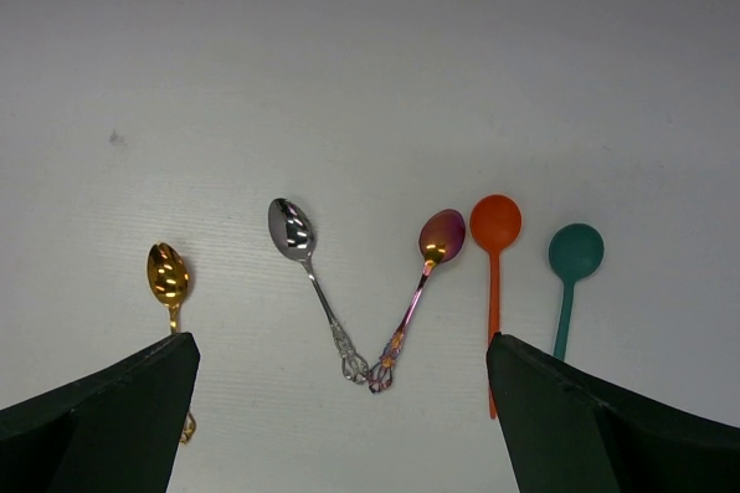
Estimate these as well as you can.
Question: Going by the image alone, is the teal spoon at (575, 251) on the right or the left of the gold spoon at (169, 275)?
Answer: right

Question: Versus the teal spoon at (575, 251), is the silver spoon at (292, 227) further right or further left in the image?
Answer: left

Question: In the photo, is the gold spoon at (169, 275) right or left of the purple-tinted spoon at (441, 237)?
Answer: left

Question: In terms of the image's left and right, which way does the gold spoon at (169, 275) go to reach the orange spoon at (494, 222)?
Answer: right

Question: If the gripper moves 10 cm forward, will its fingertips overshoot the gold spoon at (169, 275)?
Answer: No

